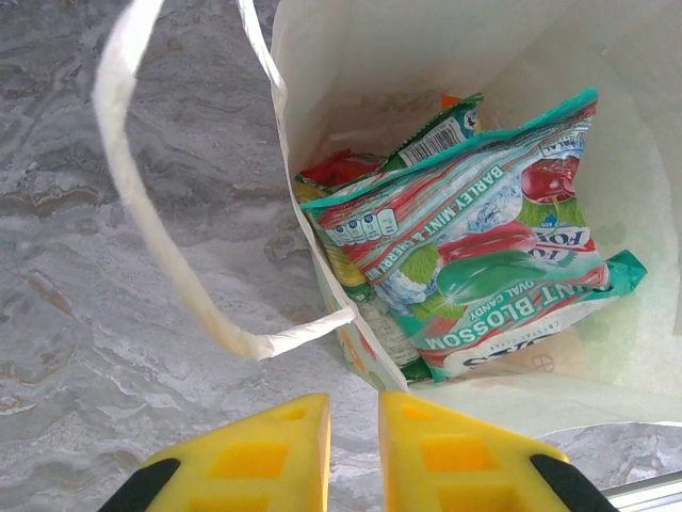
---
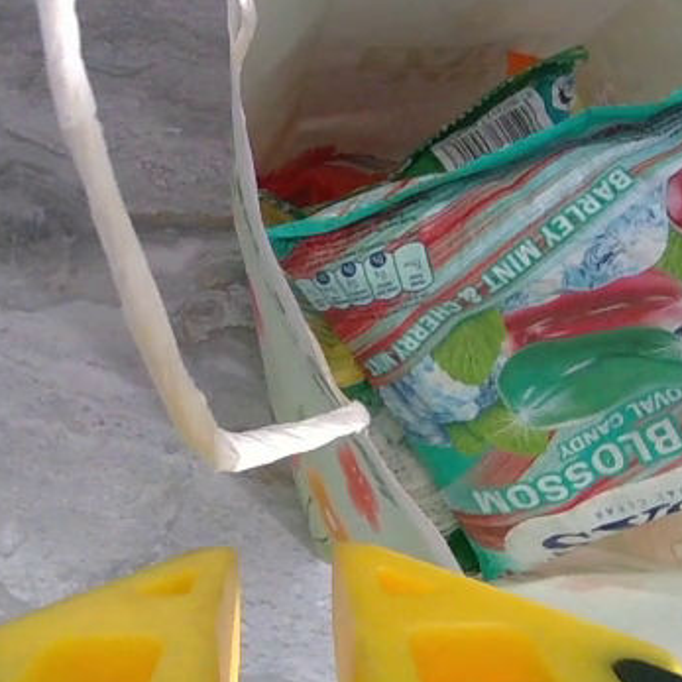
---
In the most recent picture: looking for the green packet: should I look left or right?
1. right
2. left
1
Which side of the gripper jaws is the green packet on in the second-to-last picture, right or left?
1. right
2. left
1
